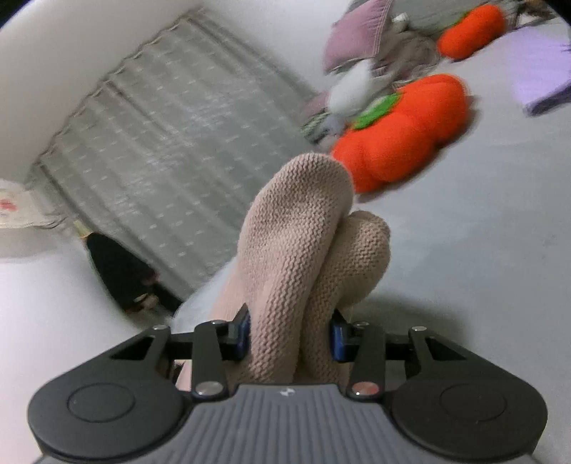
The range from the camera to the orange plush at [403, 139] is 40 cm.
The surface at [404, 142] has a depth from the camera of 40 cm.
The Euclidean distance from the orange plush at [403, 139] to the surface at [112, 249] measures 224 cm.
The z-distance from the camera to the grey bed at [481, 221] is 22 cm.
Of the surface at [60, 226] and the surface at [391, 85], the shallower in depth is the surface at [391, 85].
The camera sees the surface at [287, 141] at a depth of 235 cm.
